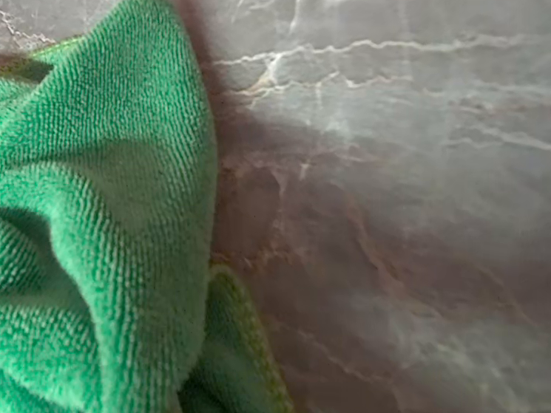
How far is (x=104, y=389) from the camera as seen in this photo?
0.277 ft

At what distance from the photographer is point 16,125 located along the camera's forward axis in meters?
0.12

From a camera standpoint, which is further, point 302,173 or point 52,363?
point 302,173

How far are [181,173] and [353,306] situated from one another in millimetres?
54

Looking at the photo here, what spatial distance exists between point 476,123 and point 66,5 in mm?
139

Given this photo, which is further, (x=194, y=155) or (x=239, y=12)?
(x=239, y=12)

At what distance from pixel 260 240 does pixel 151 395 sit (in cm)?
6.8

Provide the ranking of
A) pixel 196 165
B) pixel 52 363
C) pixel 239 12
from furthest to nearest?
pixel 239 12 → pixel 196 165 → pixel 52 363

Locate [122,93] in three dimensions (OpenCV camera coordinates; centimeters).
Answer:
(-4.3, -3.0, 13.6)

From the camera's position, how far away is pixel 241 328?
0.14m

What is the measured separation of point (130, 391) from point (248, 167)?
8.0cm

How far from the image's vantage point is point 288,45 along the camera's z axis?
154mm

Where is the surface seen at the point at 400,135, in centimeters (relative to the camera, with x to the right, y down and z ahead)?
(3.0, -1.8, 14.6)

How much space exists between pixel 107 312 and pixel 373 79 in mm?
96

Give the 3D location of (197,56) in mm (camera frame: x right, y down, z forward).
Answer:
(-25, -46, 159)

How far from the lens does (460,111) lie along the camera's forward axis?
14.4 centimetres

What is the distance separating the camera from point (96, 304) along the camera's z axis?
3.61 inches

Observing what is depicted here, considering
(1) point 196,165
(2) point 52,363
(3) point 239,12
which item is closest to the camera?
(2) point 52,363

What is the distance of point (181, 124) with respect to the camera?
0.14 metres

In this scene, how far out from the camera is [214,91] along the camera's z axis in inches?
6.18

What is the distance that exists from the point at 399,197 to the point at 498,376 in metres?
0.04

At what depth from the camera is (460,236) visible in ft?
0.46

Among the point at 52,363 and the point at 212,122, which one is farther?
the point at 212,122
